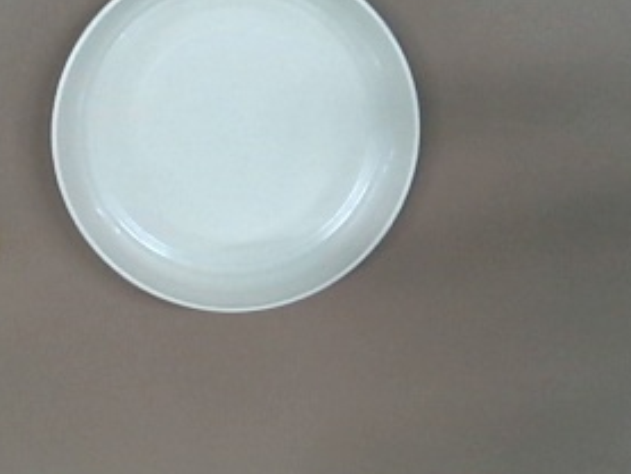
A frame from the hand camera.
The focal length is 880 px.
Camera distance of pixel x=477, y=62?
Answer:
Roughly 50.2 cm from the viewpoint.
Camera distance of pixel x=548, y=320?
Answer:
Roughly 56.1 cm from the viewpoint.
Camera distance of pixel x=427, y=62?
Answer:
Roughly 49.8 cm from the viewpoint.
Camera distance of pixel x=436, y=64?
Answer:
Roughly 49.9 cm from the viewpoint.
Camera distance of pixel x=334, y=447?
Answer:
Roughly 56.8 cm from the viewpoint.
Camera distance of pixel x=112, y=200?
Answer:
Roughly 48.7 cm from the viewpoint.
